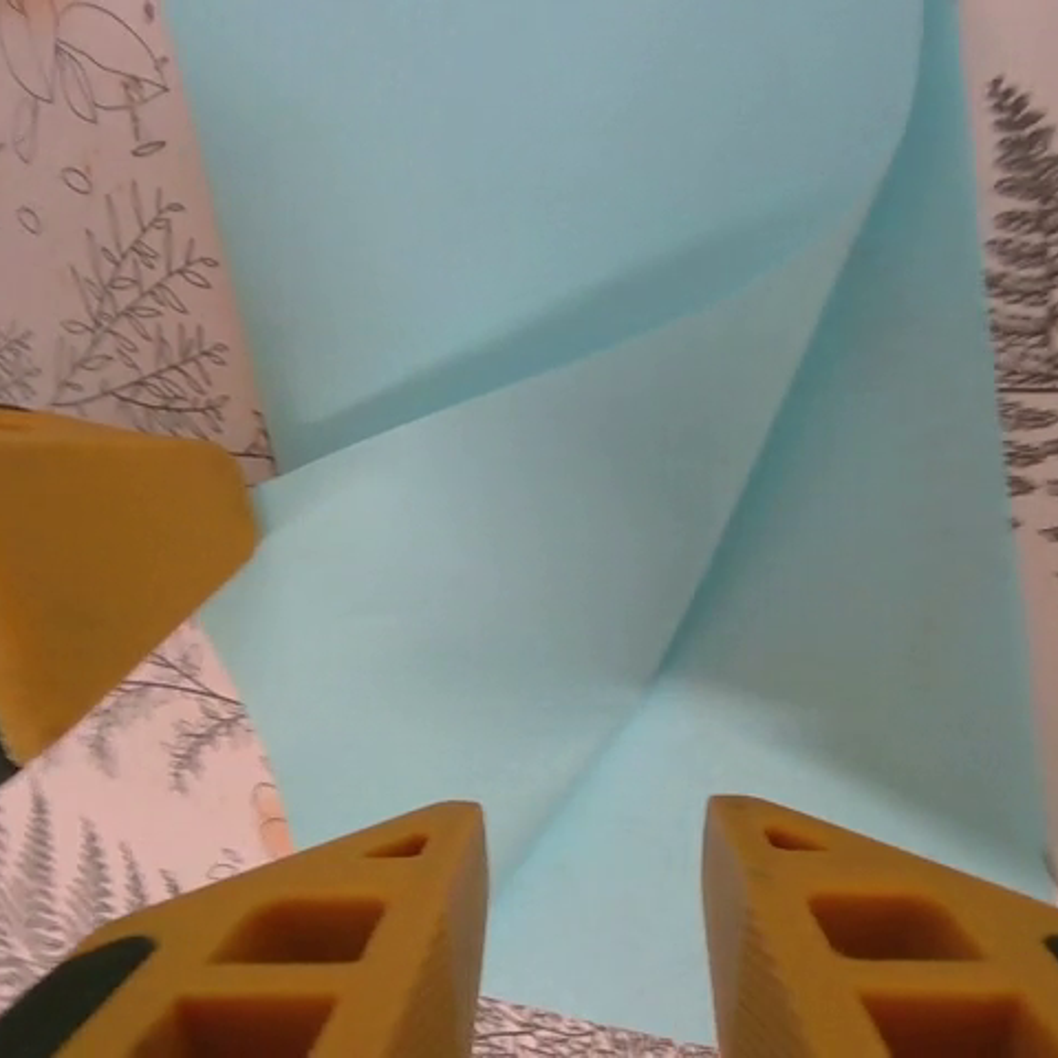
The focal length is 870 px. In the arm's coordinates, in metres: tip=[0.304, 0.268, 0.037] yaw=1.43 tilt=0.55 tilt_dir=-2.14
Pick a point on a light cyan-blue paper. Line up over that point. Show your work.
Light cyan-blue paper: pixel (611, 276)
Where the gripper would land: (681, 752)
Error right in the picture: about -0.010 m
Error up in the picture: about 0.060 m
Picture right, in the arm's axes = (cos(yaw), sin(yaw)) = (cos(1.43), sin(1.43)) = (0.140, 0.990)
Picture up, in the arm's axes = (-sin(yaw), cos(yaw)) = (-0.990, 0.140)
Move = error right * picture right + error up * picture up = -0.010 * (0.140, 0.990) + 0.060 * (-0.990, 0.140) = (-0.061, -0.001) m
Target = tip + move = (0.304, 0.268) + (-0.061, -0.001) = (0.243, 0.267) m
Length of the move = sqrt((-0.061)^2 + (-0.001)^2) = 0.061 m
Lined up before moving (within 0.02 m)? 0.061 >= 0.02, so no
